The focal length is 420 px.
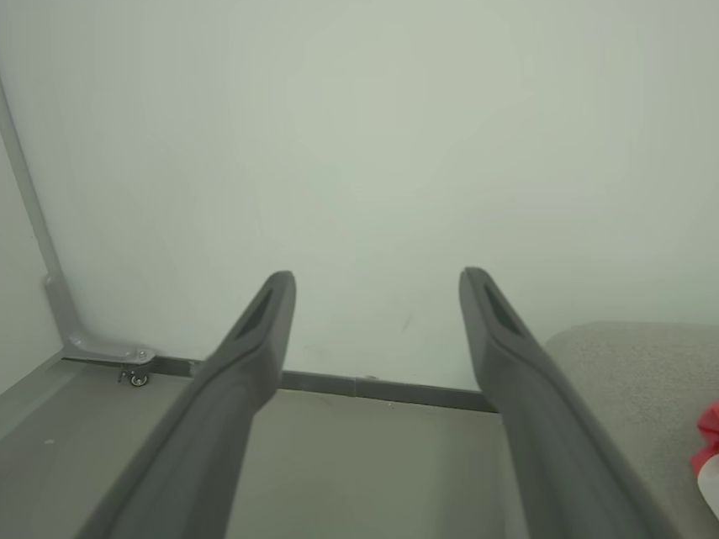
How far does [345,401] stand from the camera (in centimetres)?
85.3

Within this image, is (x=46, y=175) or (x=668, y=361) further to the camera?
(x=46, y=175)

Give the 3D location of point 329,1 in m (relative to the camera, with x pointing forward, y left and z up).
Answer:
(0.574, 0.043, 0.374)

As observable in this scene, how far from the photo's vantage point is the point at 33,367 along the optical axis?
842mm

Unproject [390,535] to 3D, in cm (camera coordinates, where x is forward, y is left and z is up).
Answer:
(60.7, -4.5, -39.1)

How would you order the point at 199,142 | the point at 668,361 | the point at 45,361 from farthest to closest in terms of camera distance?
the point at 45,361
the point at 199,142
the point at 668,361

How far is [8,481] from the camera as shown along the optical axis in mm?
701

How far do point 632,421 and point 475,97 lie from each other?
450 millimetres

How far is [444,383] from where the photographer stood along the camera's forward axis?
82.4 cm

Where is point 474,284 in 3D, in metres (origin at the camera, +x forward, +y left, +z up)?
(0.102, -0.028, -0.004)

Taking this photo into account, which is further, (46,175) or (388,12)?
(46,175)

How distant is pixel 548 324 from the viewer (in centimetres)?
72.4

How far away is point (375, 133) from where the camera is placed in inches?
25.23

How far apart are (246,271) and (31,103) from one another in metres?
0.498

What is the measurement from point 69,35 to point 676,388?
957mm

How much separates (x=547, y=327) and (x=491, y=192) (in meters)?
0.264

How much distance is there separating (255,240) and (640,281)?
65.1 centimetres

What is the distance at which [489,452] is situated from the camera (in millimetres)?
731

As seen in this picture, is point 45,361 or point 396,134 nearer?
point 396,134

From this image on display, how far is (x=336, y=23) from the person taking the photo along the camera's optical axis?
0.585m

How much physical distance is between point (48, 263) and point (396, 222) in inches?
29.41

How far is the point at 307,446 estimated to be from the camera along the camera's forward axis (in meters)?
0.759

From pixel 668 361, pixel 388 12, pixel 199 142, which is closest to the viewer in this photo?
pixel 668 361
